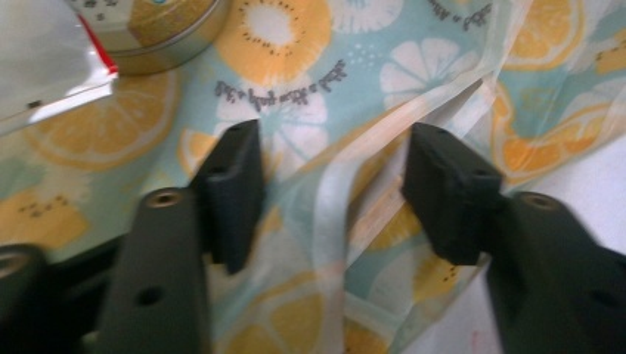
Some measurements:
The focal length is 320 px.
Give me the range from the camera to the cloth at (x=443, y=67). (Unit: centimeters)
Approximately 12.1 cm.
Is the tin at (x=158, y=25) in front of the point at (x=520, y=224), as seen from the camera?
No.
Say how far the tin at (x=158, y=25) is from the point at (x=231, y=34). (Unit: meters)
0.028 m or so.
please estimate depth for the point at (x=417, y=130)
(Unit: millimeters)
Around 94 mm.
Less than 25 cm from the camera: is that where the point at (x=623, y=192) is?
Yes.
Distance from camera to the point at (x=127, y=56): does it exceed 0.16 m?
No.
